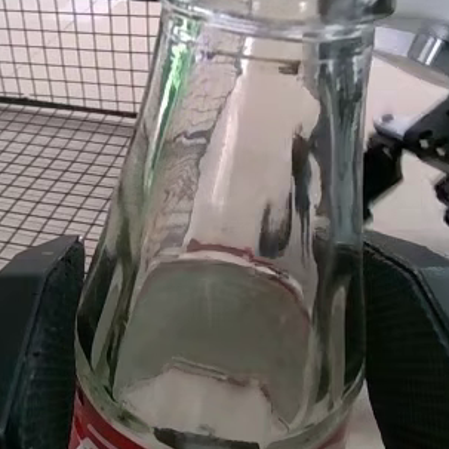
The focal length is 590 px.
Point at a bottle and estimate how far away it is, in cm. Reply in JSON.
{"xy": [283, 61], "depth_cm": 7.8}
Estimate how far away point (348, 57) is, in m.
0.079
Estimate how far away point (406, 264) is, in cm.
8.1
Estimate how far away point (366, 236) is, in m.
0.091
